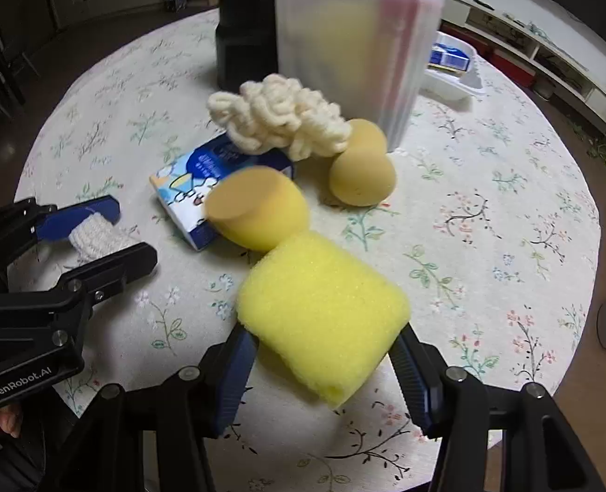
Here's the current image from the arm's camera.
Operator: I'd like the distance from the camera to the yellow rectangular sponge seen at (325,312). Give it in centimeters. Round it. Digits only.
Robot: 11
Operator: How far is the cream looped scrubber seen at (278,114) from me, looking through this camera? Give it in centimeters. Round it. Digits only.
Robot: 12
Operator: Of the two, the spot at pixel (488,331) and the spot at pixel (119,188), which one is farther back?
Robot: spot at pixel (119,188)
